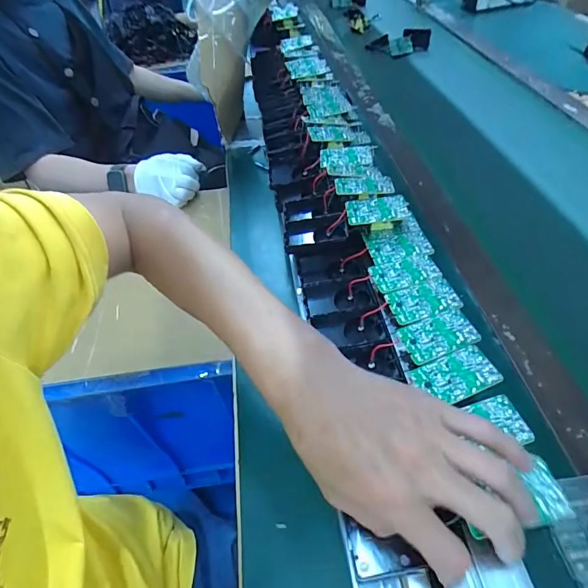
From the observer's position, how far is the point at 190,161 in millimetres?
689

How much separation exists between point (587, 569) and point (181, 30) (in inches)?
54.63

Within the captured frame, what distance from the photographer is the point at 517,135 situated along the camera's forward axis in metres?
0.900

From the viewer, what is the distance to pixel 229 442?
655 millimetres

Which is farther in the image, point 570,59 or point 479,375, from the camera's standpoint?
point 570,59

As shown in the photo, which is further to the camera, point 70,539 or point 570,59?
point 570,59

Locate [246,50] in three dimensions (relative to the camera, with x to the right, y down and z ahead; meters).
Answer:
(-0.087, -0.445, 0.738)

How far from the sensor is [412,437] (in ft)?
0.777

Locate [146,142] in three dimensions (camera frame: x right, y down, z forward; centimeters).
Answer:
(-33.0, -33.9, 90.2)

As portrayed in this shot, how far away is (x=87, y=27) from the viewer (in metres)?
0.928

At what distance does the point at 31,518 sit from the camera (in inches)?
10.91

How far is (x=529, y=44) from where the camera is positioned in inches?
46.69

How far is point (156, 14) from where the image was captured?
112.2 cm

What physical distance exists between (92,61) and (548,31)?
1.228 metres

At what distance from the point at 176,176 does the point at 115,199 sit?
1.141 feet

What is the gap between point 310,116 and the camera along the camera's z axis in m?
0.598

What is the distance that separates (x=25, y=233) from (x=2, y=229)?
14 mm

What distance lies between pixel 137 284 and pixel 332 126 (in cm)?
35.1

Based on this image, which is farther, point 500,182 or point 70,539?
point 500,182

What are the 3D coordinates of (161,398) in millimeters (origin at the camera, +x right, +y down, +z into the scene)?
(-173, 136, 524)

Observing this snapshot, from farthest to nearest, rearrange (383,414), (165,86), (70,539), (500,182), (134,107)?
(165,86)
(134,107)
(500,182)
(70,539)
(383,414)

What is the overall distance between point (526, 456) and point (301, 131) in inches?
19.83

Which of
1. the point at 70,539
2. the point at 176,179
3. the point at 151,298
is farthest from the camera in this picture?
the point at 176,179
